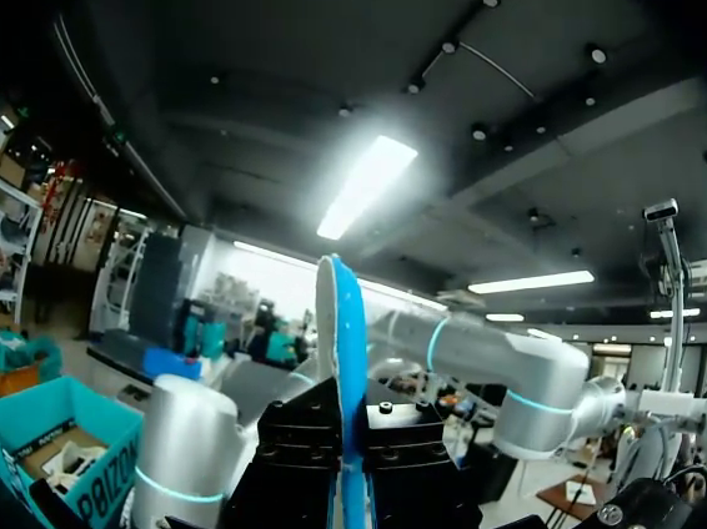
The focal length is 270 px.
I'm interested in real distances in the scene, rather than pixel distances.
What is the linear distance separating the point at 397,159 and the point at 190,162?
10.431 feet

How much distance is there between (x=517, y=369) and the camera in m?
0.31

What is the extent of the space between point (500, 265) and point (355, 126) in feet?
9.34

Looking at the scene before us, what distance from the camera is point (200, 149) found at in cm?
284.8

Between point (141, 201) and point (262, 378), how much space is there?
4376 mm

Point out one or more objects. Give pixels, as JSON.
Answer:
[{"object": "insole", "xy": [345, 392]}]

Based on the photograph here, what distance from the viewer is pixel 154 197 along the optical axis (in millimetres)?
3743

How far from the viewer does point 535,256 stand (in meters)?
2.90

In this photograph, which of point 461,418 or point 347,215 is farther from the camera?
point 347,215

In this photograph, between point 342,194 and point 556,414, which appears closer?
point 556,414

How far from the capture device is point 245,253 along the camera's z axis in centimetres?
466.6

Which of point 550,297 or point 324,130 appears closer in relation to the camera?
point 324,130

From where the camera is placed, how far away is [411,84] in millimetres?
1606

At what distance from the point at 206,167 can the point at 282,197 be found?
1271mm

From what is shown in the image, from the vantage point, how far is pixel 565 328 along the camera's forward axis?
4459 millimetres

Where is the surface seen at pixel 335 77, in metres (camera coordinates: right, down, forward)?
(-0.136, -1.490, 1.715)

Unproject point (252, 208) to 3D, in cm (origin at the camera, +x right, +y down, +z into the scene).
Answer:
(-170.2, -96.9, 421.9)

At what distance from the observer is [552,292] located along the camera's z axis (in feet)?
12.55
